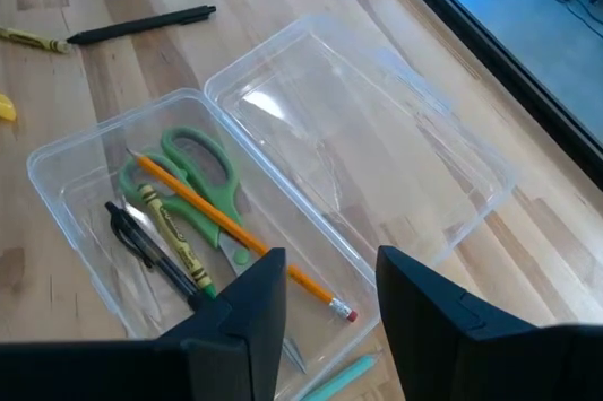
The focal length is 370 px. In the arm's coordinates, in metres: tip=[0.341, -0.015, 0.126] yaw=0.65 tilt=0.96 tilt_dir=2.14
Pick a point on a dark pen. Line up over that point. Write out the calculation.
Dark pen: at (131, 235)
Where the gripper would land: (285, 358)
Gap right in the picture ≈ -0.104 m
Gap up in the picture ≈ 0.069 m
Picture right, in the arm's axes = (cos(yaw), sin(yaw)) = (cos(0.65), sin(0.65)) = (0.796, 0.605)
Picture up, in the arm's axes = (-sin(yaw), cos(yaw)) = (-0.605, 0.796)
Move = gap right × picture right + gap up × picture up = -0.104 × (0.796, 0.605) + 0.069 × (-0.605, 0.796) = (-0.125, -0.008) m
Goal = tip + move = (0.341, -0.015) + (-0.125, -0.008) = (0.216, -0.023) m
Distance to move = √((-0.125)² + (-0.008)²) = 0.125 m
Lined up to begin with (within 0.02 m)? 0.125 ≥ 0.02, so no
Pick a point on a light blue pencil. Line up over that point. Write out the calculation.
Light blue pencil: at (364, 362)
Where the gripper would land: (285, 358)
Gap right in the picture ≈ 0.049 m
Gap up in the picture ≈ -0.001 m
Picture right, in the arm's axes = (cos(yaw), sin(yaw)) = (cos(0.65), sin(0.65)) = (0.796, 0.605)
Picture up, in the arm's axes = (-sin(yaw), cos(yaw)) = (-0.605, 0.796)
Move = gap right × picture right + gap up × picture up = 0.049 × (0.796, 0.605) + (-0.001) × (-0.605, 0.796) = (0.040, 0.029) m
Goal = tip + move = (0.341, -0.015) + (0.040, 0.029) = (0.381, 0.014) m
Distance to move = √(0.040² + 0.029²) = 0.049 m
Lined up to begin with (within 0.02 m)? 0.049 ≥ 0.02, so no
